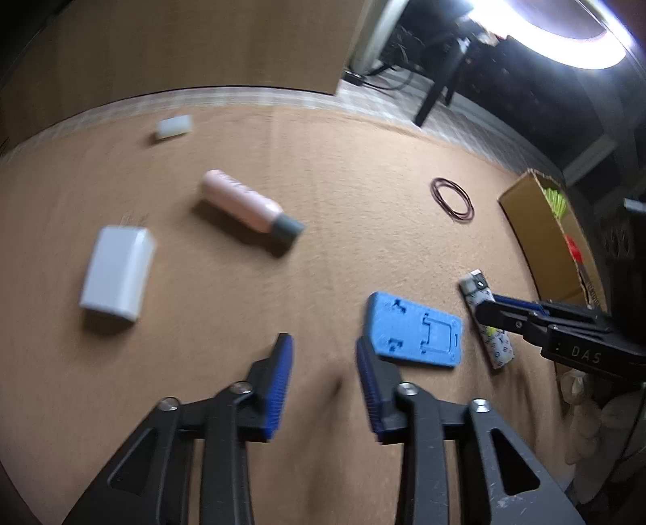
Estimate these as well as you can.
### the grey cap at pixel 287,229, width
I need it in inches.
approximately 0.6 in

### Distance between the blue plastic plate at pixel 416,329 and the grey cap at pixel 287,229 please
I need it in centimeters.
approximately 9.8 cm

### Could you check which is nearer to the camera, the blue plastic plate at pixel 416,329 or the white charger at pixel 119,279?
the white charger

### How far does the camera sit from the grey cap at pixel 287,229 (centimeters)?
approximately 13.7 cm

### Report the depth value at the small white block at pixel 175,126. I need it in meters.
approximately 0.152 m

